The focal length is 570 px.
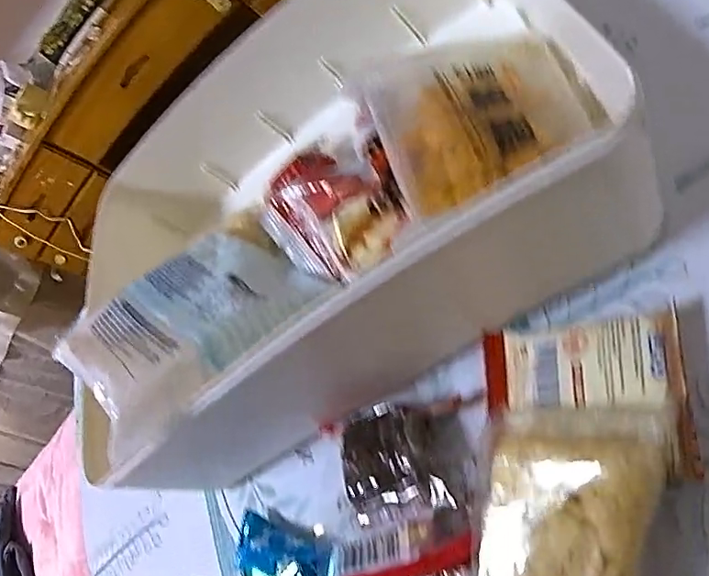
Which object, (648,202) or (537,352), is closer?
(648,202)

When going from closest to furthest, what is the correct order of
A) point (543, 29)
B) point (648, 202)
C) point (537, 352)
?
point (648, 202) < point (537, 352) < point (543, 29)

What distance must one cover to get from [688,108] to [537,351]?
139 millimetres

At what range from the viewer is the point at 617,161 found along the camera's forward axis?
0.156 metres

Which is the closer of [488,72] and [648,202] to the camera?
[648,202]

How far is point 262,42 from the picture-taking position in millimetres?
351

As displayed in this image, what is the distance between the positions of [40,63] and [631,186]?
4.920 ft

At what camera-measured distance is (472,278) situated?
0.196 meters

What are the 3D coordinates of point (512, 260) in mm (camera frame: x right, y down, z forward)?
(54, -10, 192)

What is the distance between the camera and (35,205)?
1.209m

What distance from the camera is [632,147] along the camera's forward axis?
15.3cm

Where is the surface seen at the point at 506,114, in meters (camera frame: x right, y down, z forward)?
(0.057, -0.071, 0.213)

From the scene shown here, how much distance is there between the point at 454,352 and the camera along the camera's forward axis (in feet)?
0.800

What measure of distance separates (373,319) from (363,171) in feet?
0.325

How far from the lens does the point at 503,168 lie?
20.0cm

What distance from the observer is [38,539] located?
84.5cm

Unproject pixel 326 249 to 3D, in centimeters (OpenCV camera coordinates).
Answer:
(-1.4, -1.9, 27.5)

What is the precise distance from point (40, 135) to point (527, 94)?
1.196 metres

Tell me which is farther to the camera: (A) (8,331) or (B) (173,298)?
(A) (8,331)

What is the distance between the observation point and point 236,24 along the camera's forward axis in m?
1.068

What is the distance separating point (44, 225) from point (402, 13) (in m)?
1.209

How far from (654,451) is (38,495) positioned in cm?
105.2

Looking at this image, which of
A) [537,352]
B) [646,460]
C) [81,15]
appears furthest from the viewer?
[81,15]
